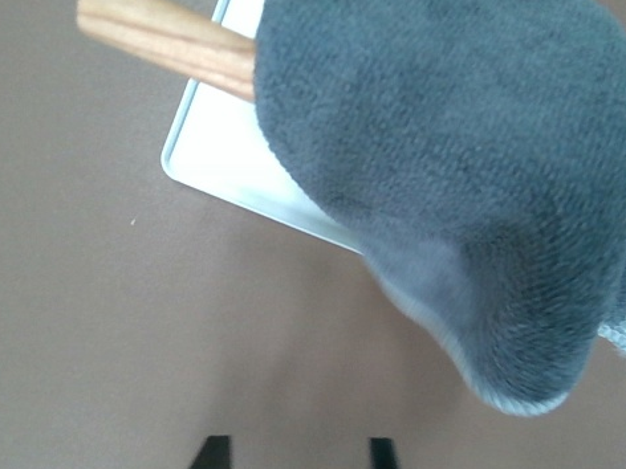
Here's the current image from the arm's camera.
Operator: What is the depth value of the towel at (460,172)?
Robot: approximately 9.1 centimeters
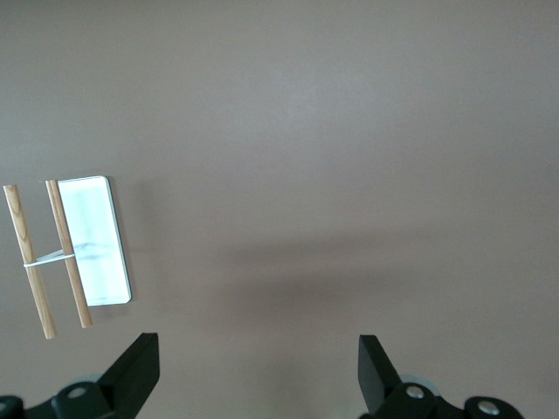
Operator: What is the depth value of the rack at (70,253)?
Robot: approximately 53.4 centimeters
